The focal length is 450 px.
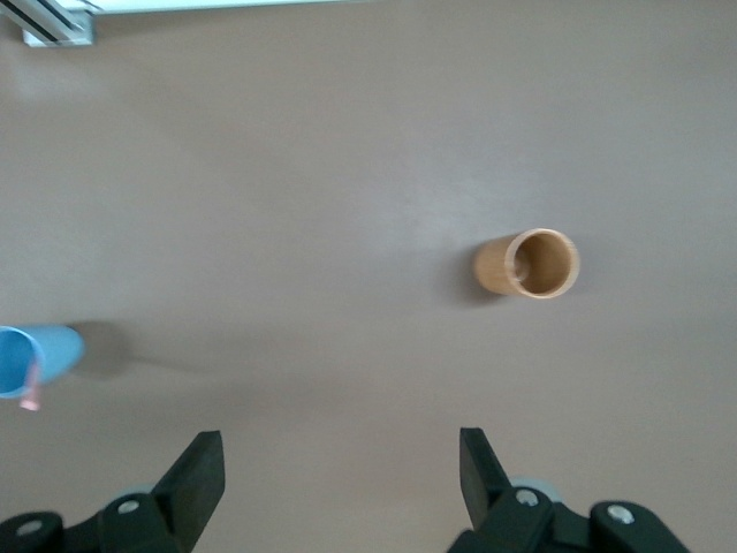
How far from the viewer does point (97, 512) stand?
1.994ft

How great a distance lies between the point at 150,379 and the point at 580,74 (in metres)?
0.736

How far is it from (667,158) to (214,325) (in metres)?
0.685

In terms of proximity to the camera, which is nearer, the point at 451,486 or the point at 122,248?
the point at 122,248

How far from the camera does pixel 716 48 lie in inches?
24.96

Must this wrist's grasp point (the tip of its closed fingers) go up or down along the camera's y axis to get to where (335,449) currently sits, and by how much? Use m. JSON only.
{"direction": "down", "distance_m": 0.182}

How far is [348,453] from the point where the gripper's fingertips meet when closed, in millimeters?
500

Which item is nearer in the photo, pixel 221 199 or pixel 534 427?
pixel 221 199

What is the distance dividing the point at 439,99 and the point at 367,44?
123mm

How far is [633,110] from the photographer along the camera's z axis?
2.071 ft

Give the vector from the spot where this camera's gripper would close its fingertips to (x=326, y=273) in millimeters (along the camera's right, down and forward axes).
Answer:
(-51, -66, 452)

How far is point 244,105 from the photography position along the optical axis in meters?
0.600

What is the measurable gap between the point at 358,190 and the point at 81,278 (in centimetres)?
39.3

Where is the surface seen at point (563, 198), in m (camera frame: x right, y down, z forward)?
(0.273, -0.113, 0.631)

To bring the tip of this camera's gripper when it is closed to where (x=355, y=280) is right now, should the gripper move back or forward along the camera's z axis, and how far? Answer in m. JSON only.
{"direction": "forward", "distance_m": 0.454}

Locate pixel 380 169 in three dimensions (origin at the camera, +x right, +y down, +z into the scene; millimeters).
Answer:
(13, -149, 614)

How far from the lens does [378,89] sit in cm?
61.0

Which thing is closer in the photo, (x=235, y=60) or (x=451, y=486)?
(x=235, y=60)

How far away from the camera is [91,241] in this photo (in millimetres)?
595

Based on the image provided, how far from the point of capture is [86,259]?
0.595 m

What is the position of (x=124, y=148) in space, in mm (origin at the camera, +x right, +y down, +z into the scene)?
(-330, -175, 592)

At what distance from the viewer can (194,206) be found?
0.601 meters

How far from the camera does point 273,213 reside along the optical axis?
608mm

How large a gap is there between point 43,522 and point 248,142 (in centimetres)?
56.4

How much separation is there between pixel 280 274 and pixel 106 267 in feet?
0.766
